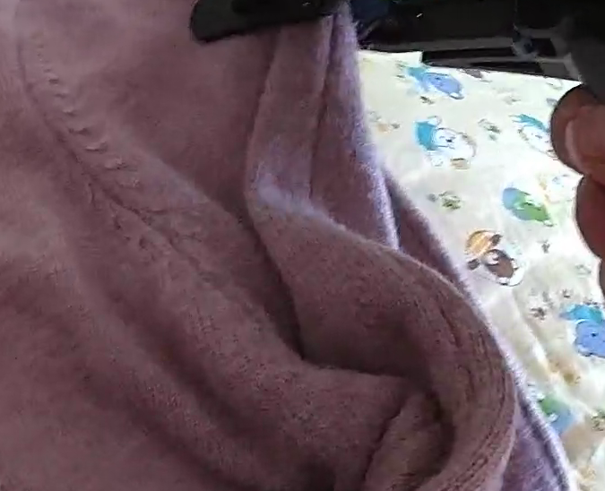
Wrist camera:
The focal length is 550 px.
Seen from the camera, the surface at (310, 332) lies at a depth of 5 inches.
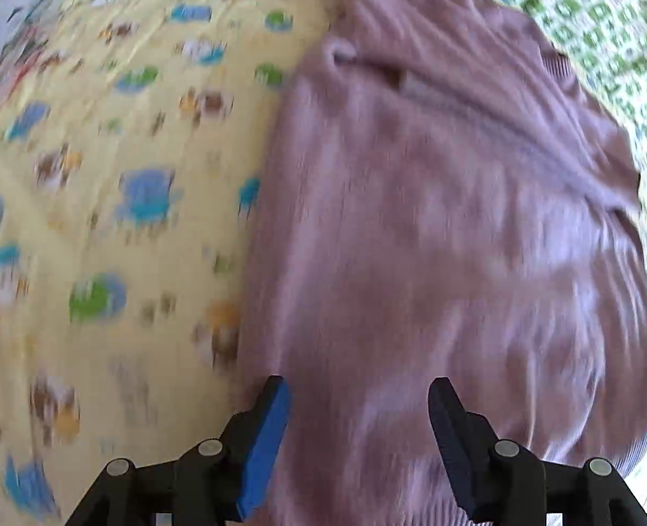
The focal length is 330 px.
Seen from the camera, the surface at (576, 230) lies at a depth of 10 inches.
